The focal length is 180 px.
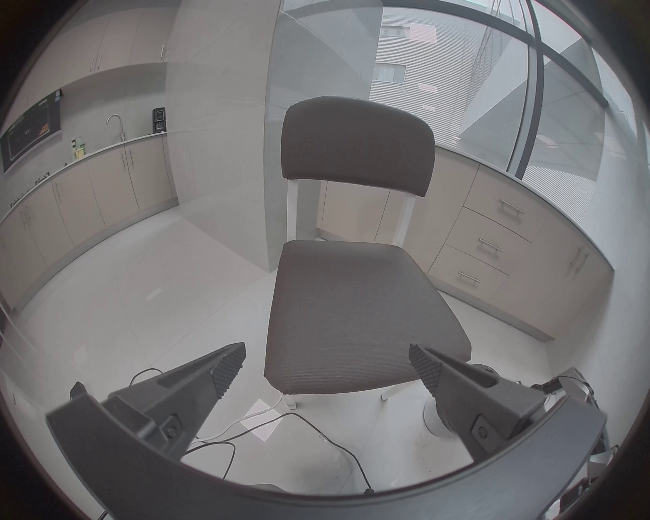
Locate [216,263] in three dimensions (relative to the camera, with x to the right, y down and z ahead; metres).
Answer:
(-0.656, 0.018, 0.965)

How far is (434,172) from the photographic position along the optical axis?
0.702 metres

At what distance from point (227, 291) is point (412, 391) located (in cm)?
95.5

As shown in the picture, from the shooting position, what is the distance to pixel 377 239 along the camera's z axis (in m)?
1.053

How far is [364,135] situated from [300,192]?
2.011ft

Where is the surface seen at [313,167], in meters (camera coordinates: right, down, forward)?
(-0.024, -0.210, 0.366)

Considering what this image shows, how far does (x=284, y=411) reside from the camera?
46.1 centimetres

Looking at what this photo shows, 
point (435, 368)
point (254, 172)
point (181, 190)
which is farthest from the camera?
point (181, 190)

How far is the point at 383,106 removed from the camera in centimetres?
30.9

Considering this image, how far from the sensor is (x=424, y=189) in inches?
16.67

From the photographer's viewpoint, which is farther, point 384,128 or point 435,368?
point 384,128

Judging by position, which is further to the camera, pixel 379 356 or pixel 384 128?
pixel 384 128

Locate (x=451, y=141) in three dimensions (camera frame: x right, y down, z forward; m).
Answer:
(0.763, -0.717, 0.783)

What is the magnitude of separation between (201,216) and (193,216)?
168 millimetres

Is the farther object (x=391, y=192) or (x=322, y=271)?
(x=391, y=192)

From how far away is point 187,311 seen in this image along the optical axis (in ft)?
2.232

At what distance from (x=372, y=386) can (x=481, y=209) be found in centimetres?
92.5

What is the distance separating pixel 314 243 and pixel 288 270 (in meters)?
0.128

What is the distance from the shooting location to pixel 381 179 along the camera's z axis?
39.8 centimetres

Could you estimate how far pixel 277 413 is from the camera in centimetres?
45.1

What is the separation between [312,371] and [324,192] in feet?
3.369

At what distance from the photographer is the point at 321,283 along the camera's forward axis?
34.9cm

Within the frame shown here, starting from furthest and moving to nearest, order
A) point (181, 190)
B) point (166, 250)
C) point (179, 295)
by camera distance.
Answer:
point (181, 190) > point (166, 250) > point (179, 295)
